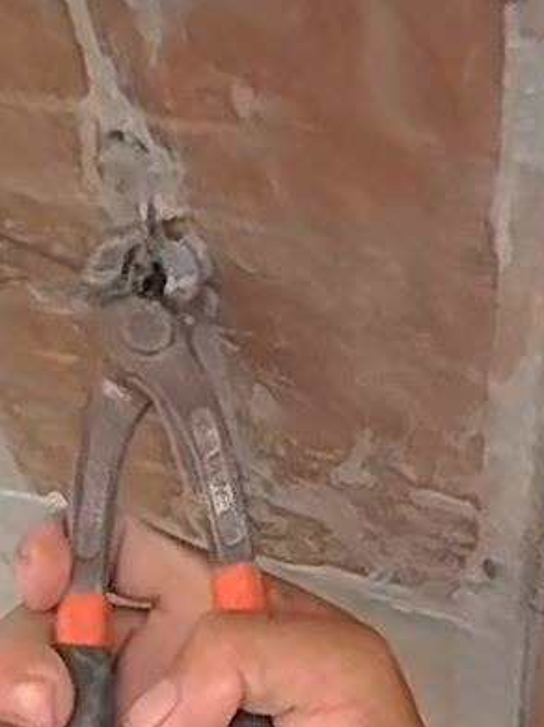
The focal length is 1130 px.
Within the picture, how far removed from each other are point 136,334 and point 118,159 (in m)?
0.04

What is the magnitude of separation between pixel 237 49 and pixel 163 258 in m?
0.07

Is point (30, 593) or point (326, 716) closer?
point (326, 716)

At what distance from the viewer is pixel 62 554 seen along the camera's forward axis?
284 mm

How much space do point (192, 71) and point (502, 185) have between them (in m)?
0.07

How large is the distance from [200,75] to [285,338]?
0.265ft

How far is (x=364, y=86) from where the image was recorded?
25.3 cm

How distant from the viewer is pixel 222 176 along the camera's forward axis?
0.29m

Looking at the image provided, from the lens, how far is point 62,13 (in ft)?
0.91

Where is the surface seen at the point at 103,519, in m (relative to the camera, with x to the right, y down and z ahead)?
(-0.043, 0.040, 0.294)

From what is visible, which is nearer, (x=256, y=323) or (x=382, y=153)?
(x=382, y=153)

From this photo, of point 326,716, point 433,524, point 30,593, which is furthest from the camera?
point 433,524

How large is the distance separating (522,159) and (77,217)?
0.13 meters

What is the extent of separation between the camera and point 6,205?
33.6cm

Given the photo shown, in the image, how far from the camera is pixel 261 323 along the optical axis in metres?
0.33

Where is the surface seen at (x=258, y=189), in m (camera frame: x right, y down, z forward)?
(-0.003, -0.042, 0.290)

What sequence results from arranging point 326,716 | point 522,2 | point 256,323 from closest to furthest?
point 522,2
point 326,716
point 256,323

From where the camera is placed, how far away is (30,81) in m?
0.30

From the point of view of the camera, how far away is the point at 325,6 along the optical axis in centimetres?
24.5

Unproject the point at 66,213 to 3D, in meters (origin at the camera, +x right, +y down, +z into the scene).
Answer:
(-0.056, -0.040, 0.327)

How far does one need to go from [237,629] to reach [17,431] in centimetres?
19.5

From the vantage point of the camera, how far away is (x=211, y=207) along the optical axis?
0.30 m

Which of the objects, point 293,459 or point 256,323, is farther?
point 293,459
